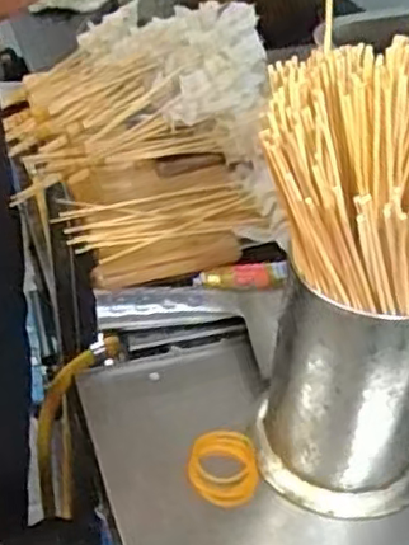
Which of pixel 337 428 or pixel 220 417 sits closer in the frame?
pixel 337 428

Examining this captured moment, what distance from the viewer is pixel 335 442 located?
485 mm

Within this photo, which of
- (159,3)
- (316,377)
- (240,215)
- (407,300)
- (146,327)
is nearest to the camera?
(407,300)

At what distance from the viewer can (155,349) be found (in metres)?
0.611

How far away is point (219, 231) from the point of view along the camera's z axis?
0.659m

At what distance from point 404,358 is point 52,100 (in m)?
0.494

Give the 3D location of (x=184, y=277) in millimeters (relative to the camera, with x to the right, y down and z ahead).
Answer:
(-16, 4, 636)

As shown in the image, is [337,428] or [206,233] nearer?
[337,428]

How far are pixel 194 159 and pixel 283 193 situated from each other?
0.371 m

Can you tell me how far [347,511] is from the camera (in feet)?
1.675

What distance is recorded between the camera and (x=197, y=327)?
0.617 metres

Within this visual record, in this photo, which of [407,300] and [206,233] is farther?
[206,233]

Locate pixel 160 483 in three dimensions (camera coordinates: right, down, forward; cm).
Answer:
(-2.8, 13.7, 52.2)

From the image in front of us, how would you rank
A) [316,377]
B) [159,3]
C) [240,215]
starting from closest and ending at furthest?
[316,377] → [240,215] → [159,3]

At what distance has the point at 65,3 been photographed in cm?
118.6

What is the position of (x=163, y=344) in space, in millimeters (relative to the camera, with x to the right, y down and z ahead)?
(-31, 55, 612)

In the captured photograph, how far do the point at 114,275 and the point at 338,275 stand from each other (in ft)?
0.831

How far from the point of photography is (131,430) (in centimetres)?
54.8

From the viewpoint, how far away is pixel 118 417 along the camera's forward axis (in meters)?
0.557

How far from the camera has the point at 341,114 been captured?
15.41 inches

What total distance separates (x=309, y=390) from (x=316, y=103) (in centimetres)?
17.0

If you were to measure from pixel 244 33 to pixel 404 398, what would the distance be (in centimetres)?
39.8

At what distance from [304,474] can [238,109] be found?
346 mm
